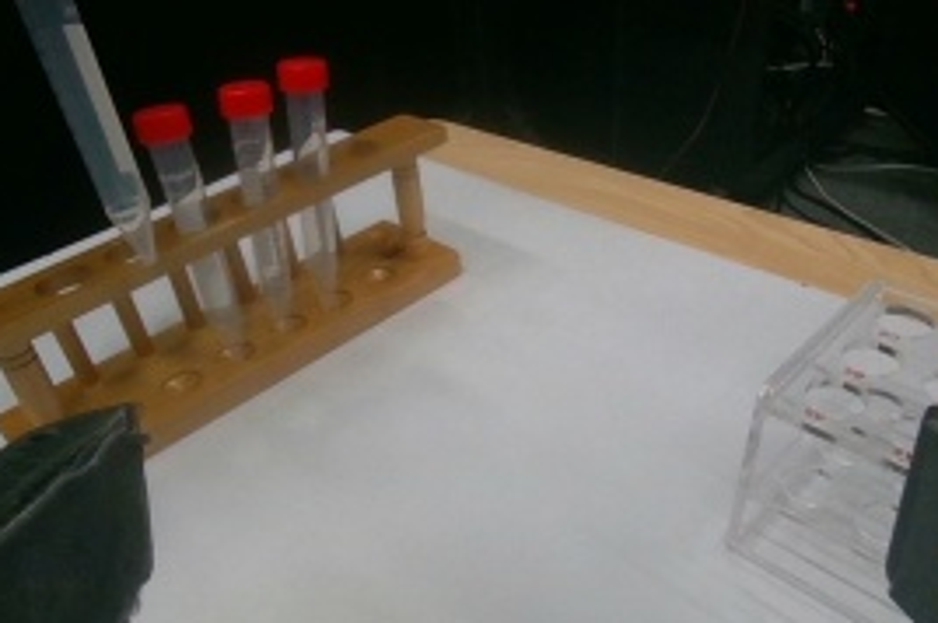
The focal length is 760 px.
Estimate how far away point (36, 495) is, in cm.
7.0
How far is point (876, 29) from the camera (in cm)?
177.3
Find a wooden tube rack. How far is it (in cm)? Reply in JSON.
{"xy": [180, 376], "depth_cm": 36.2}
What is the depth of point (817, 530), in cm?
26.9
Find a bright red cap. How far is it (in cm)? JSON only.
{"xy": [299, 68], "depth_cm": 32.6}
